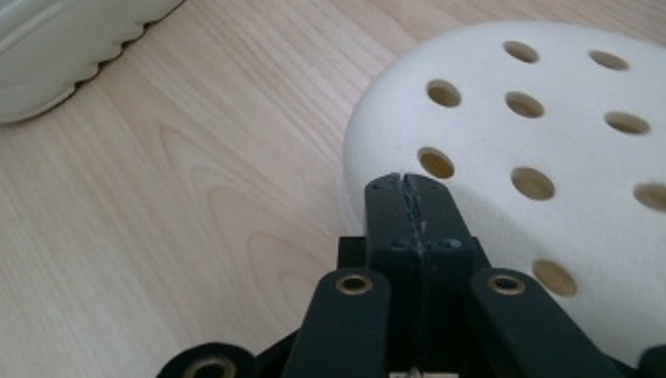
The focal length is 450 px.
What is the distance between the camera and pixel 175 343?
174mm

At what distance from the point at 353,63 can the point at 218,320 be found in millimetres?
123

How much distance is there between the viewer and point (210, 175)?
0.200 metres

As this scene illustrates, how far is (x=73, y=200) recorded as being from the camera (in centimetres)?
21.5

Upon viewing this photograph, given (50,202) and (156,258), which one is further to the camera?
(50,202)

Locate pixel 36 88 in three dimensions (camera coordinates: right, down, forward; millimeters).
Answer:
(-143, -49, 228)

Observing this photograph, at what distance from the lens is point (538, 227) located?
109 millimetres

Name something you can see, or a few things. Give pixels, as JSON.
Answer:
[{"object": "cream perforated foam clog", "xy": [635, 177]}]

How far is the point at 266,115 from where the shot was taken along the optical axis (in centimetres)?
20.5

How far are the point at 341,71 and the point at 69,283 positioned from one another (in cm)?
14.7

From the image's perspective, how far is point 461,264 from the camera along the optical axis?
0.251 feet

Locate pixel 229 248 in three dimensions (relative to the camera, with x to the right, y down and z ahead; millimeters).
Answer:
(-41, 24, 184)

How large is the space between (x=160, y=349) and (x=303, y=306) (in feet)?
0.189

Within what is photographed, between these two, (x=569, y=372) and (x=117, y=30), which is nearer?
(x=569, y=372)

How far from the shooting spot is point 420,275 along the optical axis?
77 mm

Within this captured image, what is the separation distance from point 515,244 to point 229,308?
11.1 cm

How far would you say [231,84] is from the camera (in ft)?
0.714

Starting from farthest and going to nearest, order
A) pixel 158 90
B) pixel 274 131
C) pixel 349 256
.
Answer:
pixel 158 90, pixel 274 131, pixel 349 256
